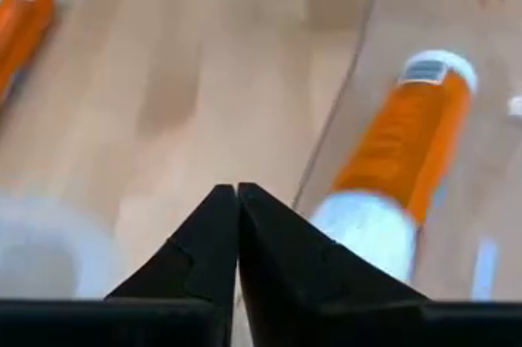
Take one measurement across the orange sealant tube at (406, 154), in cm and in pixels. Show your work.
Actual size: about 4.4 cm
Edges: (366, 131), (443, 176)
Size in pixels = sqrt((443 - 366)^2 + (176 - 131)^2) = 89 px
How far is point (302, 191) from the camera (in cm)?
32.6
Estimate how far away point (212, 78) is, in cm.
41.1
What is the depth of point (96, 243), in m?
0.18
